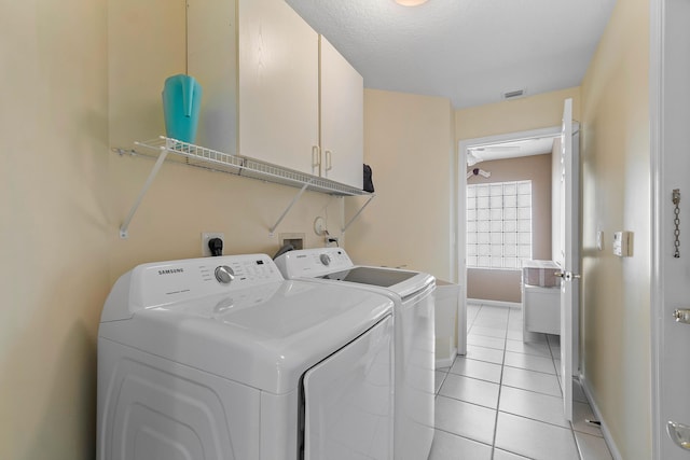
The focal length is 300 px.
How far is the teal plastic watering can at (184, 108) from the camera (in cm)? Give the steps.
Edges: (185, 74), (175, 140)
Real size ≈ 22.6 cm
Size in the image = √((185 - 175)² + (140 - 74)²) = 67 px
Depth = focal length · real size / size in the image = 300 · 22.6 / 67 = 101.2 cm
